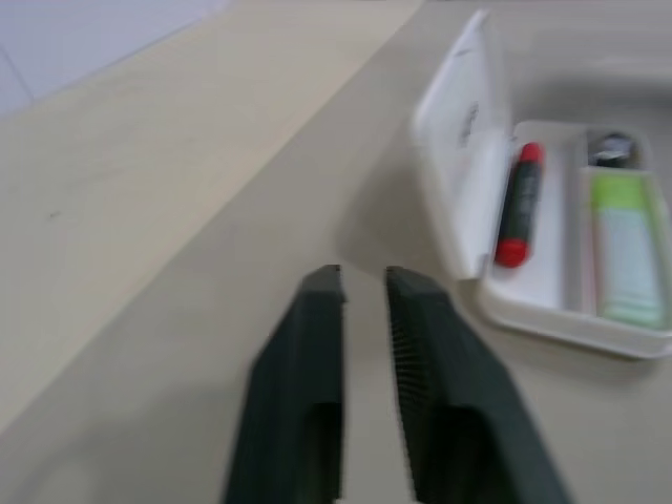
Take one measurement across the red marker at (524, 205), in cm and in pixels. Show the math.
Physical size ≈ 1.7 cm
Edge pixels: (505, 202), (536, 207)
Size in pixels = √((536 - 505)² + (207 - 202)²) = 31 px
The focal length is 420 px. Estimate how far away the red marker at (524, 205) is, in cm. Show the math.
Depth = focal length × physical size / size in pixels = 420 × 1.7 / 31 = 23.0 cm
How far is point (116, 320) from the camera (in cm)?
22.1
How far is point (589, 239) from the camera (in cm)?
22.3
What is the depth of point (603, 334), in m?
0.177
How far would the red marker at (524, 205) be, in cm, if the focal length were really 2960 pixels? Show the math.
Depth = focal length × physical size / size in pixels = 2960 × 1.7 / 31 = 162.3 cm
